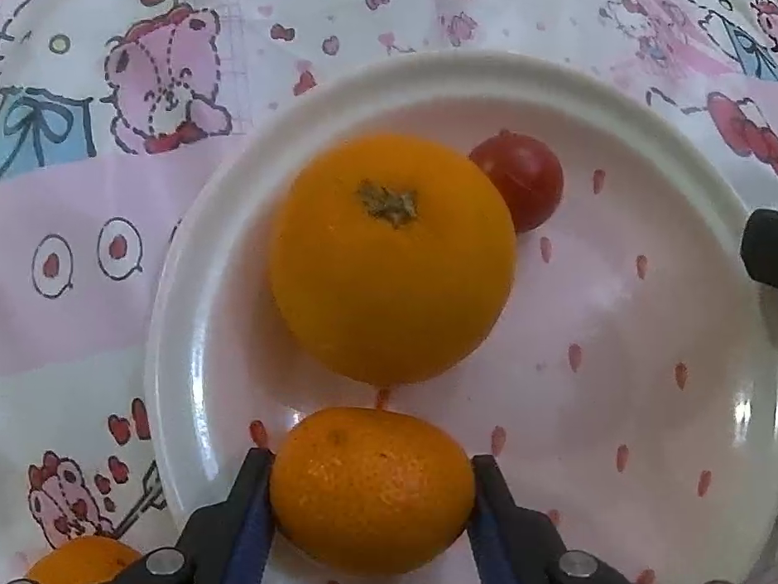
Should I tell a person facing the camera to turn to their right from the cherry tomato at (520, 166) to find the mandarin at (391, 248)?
yes
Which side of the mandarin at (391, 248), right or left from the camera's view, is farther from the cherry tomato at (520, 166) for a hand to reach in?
left
